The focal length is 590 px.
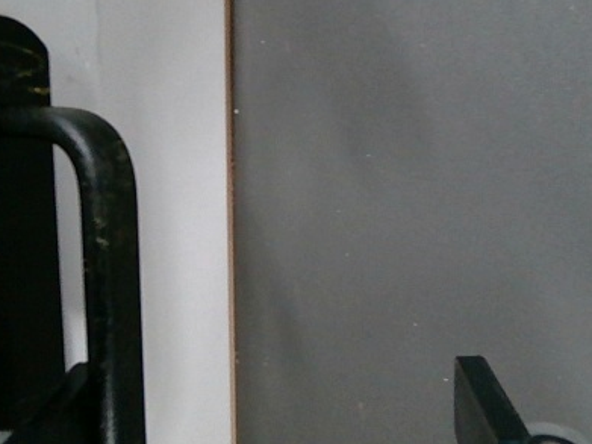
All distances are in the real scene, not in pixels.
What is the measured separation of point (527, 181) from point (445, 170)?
0.035 metres

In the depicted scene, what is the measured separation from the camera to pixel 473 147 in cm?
25.3

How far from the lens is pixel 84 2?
0.599ft

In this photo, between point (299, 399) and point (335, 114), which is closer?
point (335, 114)

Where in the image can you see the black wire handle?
(112,303)

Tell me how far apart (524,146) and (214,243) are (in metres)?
0.146

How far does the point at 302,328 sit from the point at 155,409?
0.085 m

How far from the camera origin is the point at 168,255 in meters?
0.245

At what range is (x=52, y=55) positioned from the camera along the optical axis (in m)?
0.173

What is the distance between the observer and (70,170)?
16.6 cm

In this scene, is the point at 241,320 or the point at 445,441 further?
the point at 241,320

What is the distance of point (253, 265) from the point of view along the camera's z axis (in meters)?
0.302

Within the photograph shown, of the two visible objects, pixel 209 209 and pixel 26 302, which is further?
pixel 209 209

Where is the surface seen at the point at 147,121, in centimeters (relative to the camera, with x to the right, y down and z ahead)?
(-5.6, -3.8, 22.3)

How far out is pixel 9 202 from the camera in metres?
0.151

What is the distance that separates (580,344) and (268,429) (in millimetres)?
160

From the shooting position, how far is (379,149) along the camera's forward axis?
268mm

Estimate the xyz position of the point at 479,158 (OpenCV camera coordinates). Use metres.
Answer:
(0.081, -0.028, 0.253)
